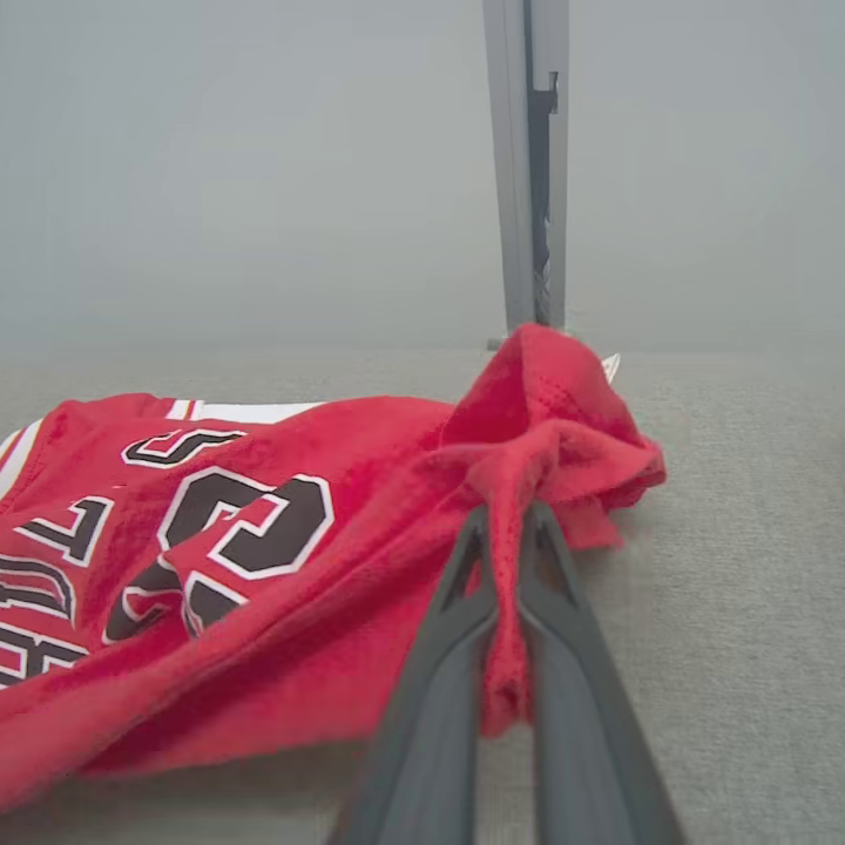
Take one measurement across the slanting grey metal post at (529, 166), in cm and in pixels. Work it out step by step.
True span ≈ 7.1 cm
Opposite edges: (495, 166), (566, 166)
Apparent span = 566 − 495 = 71 px
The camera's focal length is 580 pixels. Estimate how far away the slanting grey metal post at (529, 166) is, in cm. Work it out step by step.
Distance = focal length × true span / apparent span = 580 × 7.1 / 71 = 58.0 cm
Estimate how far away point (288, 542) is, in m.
0.190
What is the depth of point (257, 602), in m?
0.162
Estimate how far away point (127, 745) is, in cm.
16.7
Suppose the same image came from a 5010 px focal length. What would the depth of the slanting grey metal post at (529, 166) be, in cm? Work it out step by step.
Distance = focal length × true span / apparent span = 5010 × 7.1 / 71 = 501.0 cm
